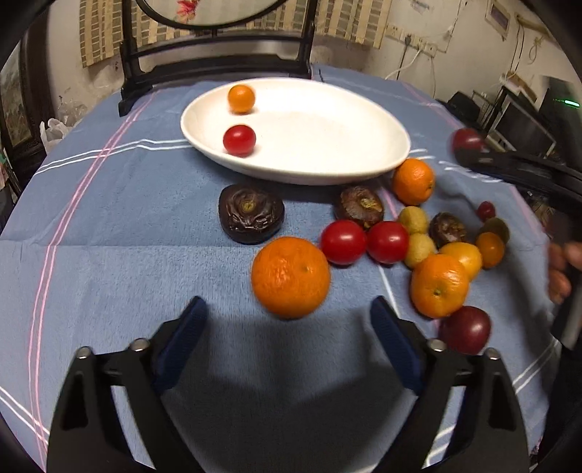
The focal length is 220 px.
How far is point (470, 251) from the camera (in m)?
0.13
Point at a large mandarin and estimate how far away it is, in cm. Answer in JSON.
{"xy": [291, 277], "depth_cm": 10.6}
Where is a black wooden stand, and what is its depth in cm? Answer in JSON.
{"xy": [218, 66], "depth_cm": 30.9}
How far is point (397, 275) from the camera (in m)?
0.15
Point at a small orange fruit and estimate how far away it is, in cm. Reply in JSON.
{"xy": [241, 98], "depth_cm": 22.4}
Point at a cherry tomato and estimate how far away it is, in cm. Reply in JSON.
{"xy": [239, 139], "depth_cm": 17.6}
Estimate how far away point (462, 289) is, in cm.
10.8
